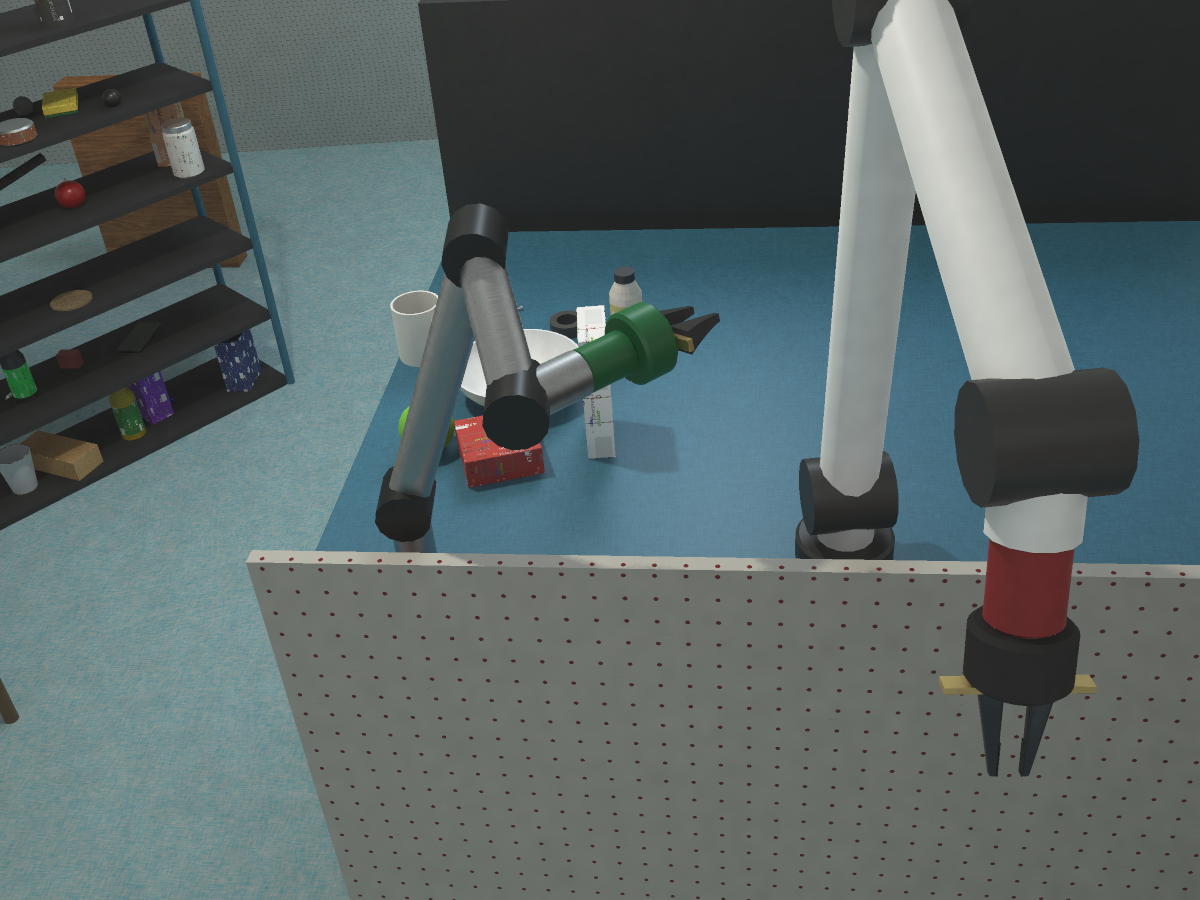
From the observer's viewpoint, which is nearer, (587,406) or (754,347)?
(587,406)

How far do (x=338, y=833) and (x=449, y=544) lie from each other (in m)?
0.420

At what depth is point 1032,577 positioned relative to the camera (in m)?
0.846

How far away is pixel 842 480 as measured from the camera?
1.347 meters

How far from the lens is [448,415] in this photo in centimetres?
128.8

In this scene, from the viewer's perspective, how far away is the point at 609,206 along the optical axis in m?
2.194

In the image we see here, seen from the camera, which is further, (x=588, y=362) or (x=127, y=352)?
(x=127, y=352)

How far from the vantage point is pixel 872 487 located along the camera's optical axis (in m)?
1.360

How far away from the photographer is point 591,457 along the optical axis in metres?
1.642

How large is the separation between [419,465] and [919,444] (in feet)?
2.211

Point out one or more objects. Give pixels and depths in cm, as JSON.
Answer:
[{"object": "box", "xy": [491, 457], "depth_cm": 159.1}, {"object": "mug", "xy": [413, 323], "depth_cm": 181.5}]

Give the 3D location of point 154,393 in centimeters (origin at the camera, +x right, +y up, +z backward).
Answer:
(-116.4, 14.8, -328.4)

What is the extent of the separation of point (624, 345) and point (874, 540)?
0.432 meters

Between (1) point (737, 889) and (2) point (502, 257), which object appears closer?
(2) point (502, 257)

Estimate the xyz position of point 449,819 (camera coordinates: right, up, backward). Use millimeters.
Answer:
(-189, -463, -1575)

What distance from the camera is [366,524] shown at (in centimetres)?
156.4

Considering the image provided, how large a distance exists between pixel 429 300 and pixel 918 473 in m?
0.758

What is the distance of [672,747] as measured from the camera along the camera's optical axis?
145.3cm
